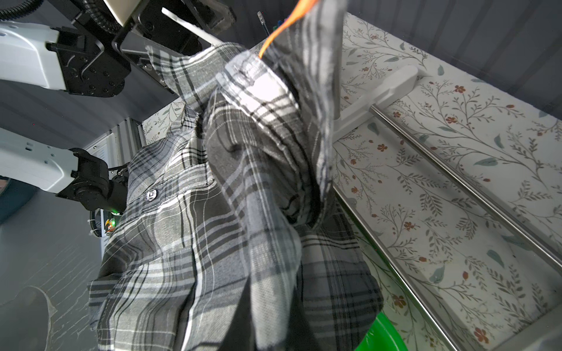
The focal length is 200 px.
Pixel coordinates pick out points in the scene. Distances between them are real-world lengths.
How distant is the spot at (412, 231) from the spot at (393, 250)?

4 centimeters

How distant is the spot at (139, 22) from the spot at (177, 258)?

21 centimeters

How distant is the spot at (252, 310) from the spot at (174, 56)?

19 centimeters

